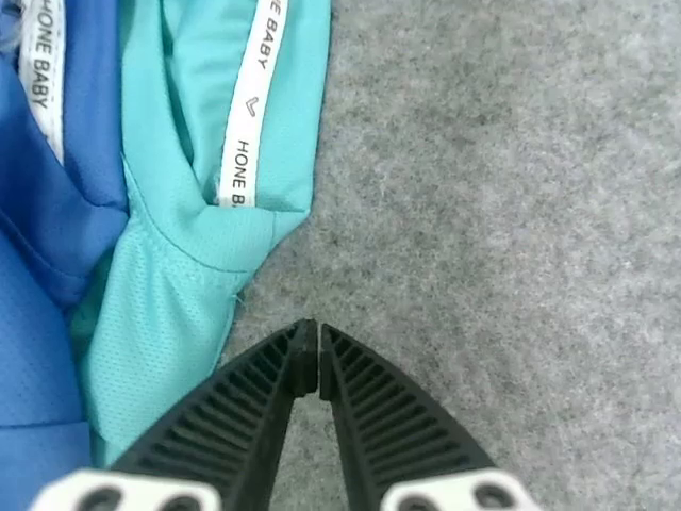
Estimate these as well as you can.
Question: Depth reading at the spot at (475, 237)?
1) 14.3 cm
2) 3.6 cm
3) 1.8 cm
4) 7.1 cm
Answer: 1

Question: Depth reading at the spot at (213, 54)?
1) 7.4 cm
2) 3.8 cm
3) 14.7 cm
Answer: 3

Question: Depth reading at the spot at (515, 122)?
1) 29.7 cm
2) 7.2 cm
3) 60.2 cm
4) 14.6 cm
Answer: 4

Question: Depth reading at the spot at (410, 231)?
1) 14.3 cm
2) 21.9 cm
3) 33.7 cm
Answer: 1

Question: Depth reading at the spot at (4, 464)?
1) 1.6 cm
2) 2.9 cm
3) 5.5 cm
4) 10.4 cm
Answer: 4

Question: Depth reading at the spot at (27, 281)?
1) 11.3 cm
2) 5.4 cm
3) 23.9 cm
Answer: 1

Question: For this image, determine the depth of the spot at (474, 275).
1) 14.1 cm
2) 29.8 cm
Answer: 1

